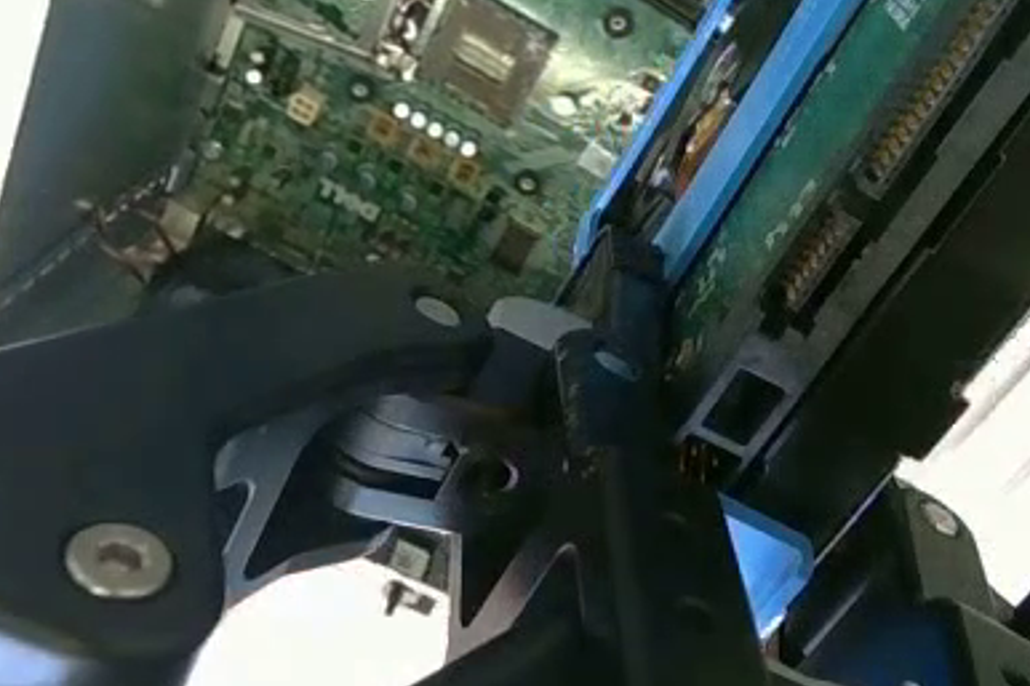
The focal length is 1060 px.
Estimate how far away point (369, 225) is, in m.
0.450
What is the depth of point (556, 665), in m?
0.082
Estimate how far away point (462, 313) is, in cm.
12.0
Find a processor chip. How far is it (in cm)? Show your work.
Pixel: (484, 54)
Edge pixels: (438, 27), (536, 82)
Span in pixels = √((536 − 438)² + (82 − 27)²) = 112 px
True span ≈ 4.2 cm
Distance = focal length × true span ÷ span in pixels = 1060 × 4.2 ÷ 112 = 39.8 cm
